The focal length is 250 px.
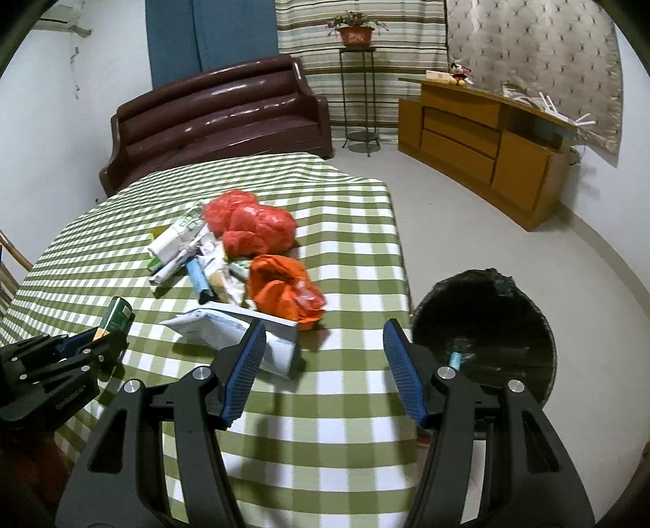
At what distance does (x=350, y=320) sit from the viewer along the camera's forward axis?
0.160 meters

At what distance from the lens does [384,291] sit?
0.580 feet

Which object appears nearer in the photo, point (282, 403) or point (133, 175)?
point (282, 403)

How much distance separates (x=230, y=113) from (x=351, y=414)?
2306 millimetres

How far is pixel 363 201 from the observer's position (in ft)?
0.889

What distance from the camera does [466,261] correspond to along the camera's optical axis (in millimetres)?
1002

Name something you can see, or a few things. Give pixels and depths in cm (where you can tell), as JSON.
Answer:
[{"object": "pot", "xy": [358, 36]}, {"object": "black-lined bin", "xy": [487, 325], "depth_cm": 31.7}, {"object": "red bag", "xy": [248, 223], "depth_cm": 19.8}, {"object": "white-blue pouch", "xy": [228, 329], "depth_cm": 13.3}, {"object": "orange bag", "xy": [284, 288], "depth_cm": 15.1}, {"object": "brown sofa", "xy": [219, 118], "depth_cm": 174.7}]

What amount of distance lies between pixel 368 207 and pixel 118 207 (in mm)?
521

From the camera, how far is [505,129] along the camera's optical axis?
997 millimetres

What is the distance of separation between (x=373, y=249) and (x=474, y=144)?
1.530 metres

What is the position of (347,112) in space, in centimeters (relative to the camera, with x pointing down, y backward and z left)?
(-135.2, -195.8, -19.7)

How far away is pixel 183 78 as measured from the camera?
1.532 m

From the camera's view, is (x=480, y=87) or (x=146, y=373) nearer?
(x=146, y=373)

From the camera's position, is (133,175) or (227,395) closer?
(227,395)

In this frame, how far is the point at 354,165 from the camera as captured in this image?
183.2cm

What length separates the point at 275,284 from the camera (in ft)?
0.474

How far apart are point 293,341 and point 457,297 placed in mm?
280

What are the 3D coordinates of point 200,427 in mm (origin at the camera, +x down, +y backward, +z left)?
(42, -48, 32)
